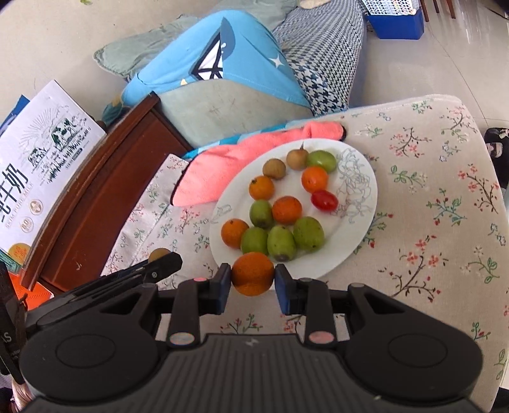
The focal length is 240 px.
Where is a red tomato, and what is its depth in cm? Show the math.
Location: (324, 200)
Edges: (311, 194), (337, 207)
Size in pixels = √((337 − 311)² + (207 − 194)²) = 29 px
Actual size ≈ 2.9 cm
Depth = focal length × actual size ÷ size in pixels = 240 × 2.9 ÷ 29 = 24.0 cm
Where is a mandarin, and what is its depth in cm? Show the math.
Location: (252, 274)
Edges: (253, 252), (253, 296)
Size in pixels = 296 − 252 = 44 px
Actual size ≈ 2.6 cm
Depth = focal length × actual size ÷ size in pixels = 240 × 2.6 ÷ 44 = 14.2 cm
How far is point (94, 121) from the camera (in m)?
0.413
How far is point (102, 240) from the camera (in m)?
0.402
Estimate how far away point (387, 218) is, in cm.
19.9
